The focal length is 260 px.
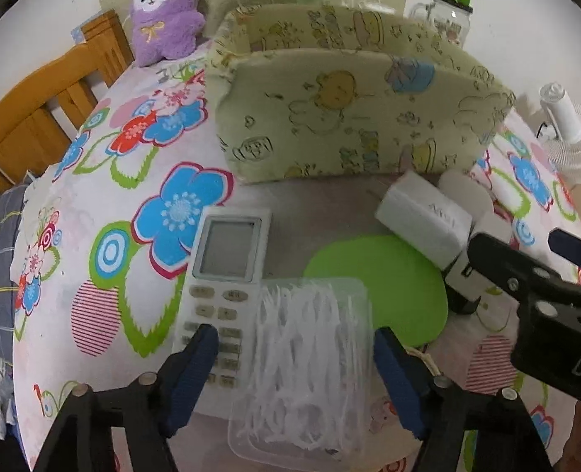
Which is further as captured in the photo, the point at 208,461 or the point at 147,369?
the point at 147,369

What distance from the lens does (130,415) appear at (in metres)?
0.048

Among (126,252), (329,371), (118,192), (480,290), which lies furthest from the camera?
(118,192)

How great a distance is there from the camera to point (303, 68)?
99mm

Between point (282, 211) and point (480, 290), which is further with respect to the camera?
point (282, 211)

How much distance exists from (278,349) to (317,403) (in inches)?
1.12

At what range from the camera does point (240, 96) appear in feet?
0.356

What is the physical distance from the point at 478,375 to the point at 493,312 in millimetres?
48

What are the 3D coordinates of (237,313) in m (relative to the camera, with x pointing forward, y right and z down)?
(0.123, -0.027, 0.039)

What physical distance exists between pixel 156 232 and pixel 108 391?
12.9 centimetres

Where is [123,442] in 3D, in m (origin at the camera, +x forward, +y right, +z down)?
(0.099, -0.114, 0.133)

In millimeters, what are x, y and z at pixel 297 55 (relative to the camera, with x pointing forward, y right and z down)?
(94, 3, -82)

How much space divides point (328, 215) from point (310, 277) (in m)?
0.048

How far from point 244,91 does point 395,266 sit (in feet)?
0.420

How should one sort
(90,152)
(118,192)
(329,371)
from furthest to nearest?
(90,152)
(118,192)
(329,371)

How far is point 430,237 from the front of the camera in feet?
0.431

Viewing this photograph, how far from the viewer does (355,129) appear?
5.47 inches

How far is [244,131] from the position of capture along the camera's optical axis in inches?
5.15

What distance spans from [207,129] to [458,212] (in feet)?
0.718

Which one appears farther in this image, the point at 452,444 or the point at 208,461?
the point at 208,461

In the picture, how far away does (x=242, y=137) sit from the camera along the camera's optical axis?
135 mm

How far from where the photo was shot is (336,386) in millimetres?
89

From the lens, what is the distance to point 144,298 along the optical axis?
0.146 m
